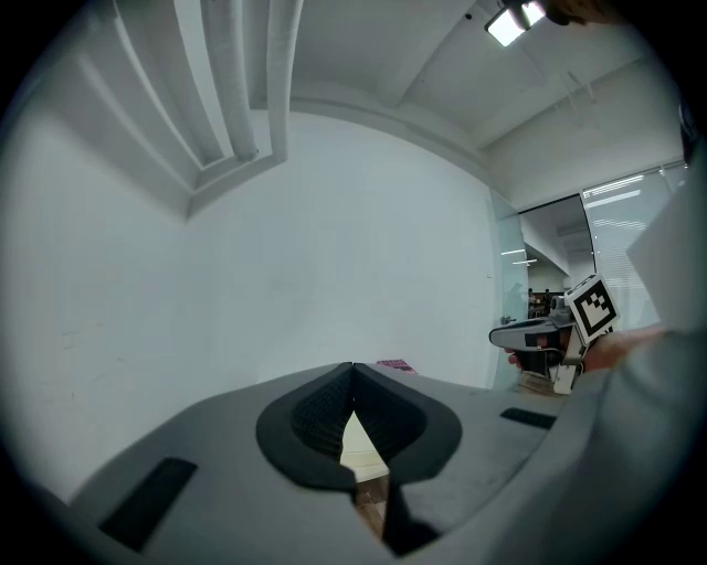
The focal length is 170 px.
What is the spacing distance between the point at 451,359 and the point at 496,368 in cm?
93.0

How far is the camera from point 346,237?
0.958m

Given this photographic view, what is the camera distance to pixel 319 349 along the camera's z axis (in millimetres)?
878

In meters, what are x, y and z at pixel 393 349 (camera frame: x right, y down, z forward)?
(0.261, 0.434, 1.016)

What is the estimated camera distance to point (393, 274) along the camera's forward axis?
1044mm

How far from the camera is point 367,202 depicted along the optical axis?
1.014 metres

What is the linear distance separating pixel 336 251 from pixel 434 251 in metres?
0.743

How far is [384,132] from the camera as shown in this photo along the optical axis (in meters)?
1.116

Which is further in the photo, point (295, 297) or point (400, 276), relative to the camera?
point (400, 276)

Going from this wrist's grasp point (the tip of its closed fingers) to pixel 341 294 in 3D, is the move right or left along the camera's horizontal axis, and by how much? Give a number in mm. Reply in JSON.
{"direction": "left", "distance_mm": 72}

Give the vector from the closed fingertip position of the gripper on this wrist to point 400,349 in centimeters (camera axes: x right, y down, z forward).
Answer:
(30.1, 38.9, 92.1)

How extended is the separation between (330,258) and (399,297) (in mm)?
496

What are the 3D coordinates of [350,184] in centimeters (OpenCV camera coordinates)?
(-1.7, -63.1, 98.8)

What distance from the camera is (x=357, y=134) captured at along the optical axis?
1.033 meters

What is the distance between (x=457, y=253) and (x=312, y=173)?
4.111 ft

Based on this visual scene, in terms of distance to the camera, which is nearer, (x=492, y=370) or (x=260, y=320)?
(x=260, y=320)

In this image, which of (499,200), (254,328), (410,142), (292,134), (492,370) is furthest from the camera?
(499,200)

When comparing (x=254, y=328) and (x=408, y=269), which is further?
(x=408, y=269)

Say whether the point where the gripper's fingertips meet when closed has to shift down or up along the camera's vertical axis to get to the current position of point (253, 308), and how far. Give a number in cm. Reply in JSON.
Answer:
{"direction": "down", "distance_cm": 8.3}

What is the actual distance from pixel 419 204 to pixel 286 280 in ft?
3.524

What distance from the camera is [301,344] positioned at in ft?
2.781

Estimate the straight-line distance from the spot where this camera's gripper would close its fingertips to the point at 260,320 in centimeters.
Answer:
85.3

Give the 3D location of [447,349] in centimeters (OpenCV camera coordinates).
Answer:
(74.9, 53.3, 116.7)

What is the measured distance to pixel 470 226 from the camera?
1338 millimetres

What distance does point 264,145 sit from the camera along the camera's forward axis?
0.824m

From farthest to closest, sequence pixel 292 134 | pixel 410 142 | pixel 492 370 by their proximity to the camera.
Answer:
pixel 492 370, pixel 410 142, pixel 292 134

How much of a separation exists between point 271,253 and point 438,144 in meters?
2.157
